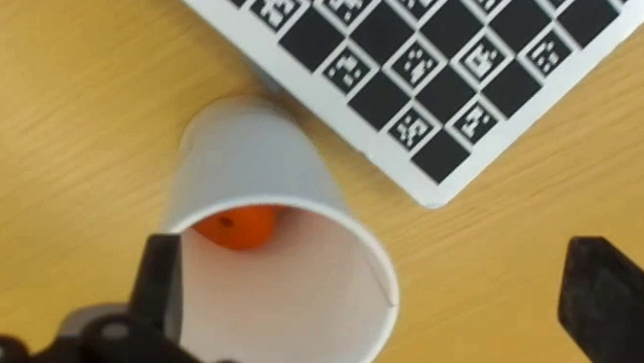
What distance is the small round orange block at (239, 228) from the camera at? The depth is 12.5 in.
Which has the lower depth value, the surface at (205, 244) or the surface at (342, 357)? It's the surface at (342, 357).
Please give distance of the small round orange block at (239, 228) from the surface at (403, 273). About 4.0 in.
